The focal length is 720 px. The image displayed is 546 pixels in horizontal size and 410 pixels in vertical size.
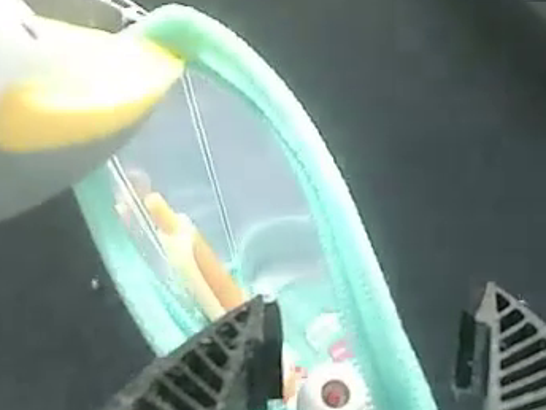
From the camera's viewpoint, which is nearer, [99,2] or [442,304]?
[99,2]

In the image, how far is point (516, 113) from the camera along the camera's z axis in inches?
17.74

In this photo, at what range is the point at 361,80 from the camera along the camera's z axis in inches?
17.81

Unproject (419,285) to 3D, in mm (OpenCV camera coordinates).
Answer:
(75, 41, 363)

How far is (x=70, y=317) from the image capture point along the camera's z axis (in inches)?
13.03

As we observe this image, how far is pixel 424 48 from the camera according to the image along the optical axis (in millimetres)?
479

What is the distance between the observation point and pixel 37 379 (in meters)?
0.312

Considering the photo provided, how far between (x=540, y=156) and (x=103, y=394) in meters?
0.284

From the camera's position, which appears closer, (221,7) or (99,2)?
(99,2)

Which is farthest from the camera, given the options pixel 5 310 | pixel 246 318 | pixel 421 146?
pixel 421 146

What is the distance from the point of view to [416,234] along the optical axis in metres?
0.383

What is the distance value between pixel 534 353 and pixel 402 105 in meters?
0.346

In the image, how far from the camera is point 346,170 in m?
0.405

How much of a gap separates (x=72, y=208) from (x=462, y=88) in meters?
0.251

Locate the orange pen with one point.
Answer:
(194,253)

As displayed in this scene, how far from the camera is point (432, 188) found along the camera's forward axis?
40.4 centimetres

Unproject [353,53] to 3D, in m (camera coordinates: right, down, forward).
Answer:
(0.052, -0.098, 0.467)

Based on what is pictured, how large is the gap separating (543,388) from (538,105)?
0.392 meters
